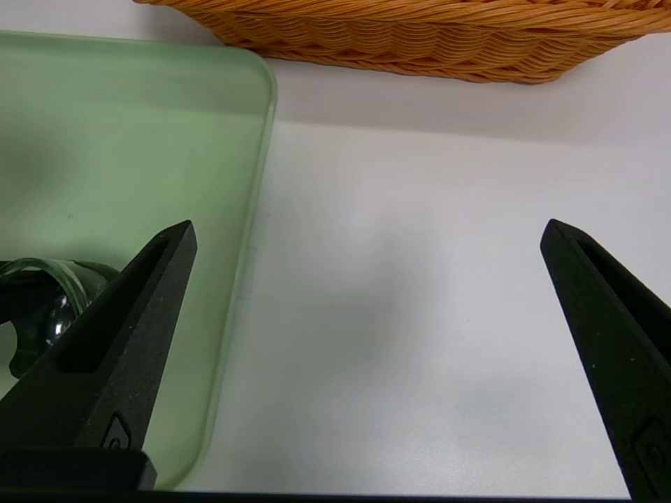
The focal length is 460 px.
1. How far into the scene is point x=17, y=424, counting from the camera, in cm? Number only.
6.6
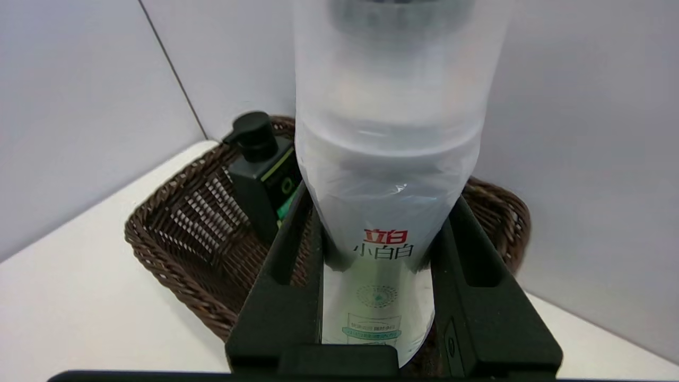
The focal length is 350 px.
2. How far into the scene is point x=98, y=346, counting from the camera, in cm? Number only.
32.6
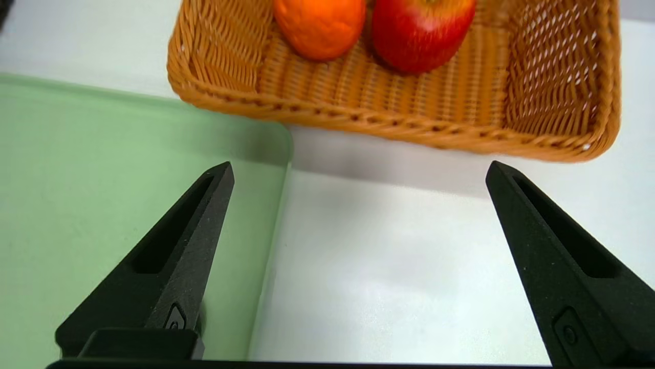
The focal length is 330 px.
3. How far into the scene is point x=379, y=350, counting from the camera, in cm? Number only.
25.6
